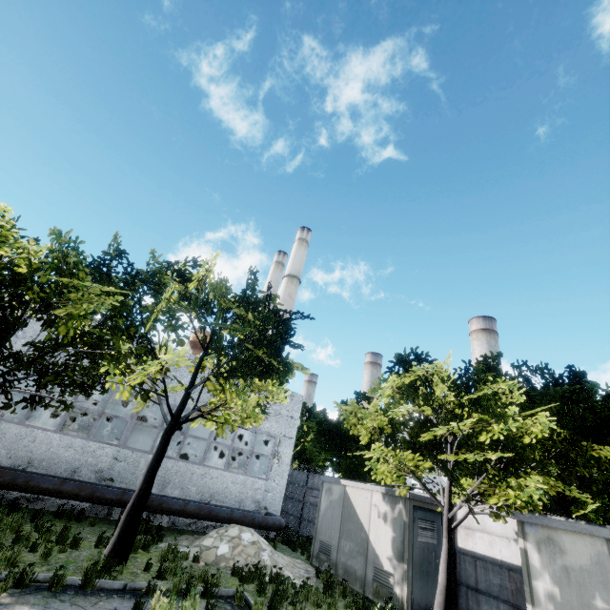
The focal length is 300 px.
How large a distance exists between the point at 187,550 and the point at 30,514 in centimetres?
609

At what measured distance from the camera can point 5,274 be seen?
7.63 meters

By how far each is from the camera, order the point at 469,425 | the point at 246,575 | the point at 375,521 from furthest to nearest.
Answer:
the point at 375,521 → the point at 246,575 → the point at 469,425

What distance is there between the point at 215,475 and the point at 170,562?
24.5 ft

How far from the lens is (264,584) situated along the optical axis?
29.2 feet

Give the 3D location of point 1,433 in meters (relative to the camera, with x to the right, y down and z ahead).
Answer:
(-12.46, 5.26, 12.52)

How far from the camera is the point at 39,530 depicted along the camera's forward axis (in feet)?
30.8

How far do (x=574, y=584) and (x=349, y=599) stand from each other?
6.18 m

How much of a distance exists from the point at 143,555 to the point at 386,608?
25.7 ft

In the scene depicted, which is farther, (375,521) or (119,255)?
(375,521)

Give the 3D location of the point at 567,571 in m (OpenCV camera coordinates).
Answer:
(5.94, 6.02, 6.89)

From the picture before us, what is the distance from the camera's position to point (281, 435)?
1877 cm

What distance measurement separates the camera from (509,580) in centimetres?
1054

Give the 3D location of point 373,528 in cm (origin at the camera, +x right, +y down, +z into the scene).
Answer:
(258, 846, 1154)

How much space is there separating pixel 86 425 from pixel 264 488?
14.7 metres

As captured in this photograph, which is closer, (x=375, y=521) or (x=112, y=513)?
(x=375, y=521)

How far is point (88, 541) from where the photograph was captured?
9.95m

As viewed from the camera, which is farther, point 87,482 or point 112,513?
point 112,513

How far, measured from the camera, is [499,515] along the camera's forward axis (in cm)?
838

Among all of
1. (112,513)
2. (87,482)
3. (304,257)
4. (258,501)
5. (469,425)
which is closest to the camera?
(469,425)

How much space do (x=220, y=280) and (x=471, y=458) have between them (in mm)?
8962

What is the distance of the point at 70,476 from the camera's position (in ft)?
43.2

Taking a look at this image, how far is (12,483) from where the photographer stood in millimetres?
10742
